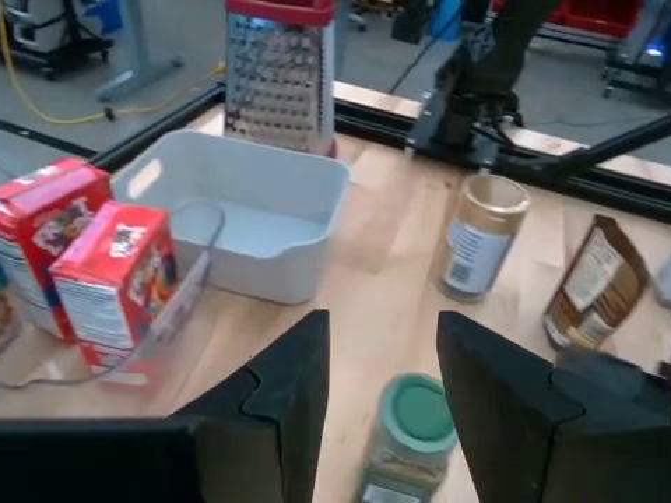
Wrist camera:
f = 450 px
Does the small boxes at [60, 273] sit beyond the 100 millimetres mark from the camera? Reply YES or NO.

YES.

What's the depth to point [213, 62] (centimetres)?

303.4 centimetres, roughly.

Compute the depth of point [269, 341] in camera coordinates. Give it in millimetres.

It's about 382 millimetres away.

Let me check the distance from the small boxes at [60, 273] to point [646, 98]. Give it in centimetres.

Somewhere around 426.5 centimetres.

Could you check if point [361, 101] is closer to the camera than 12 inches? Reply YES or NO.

NO.

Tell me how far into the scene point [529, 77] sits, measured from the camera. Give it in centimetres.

I'd estimate 352.9 centimetres.

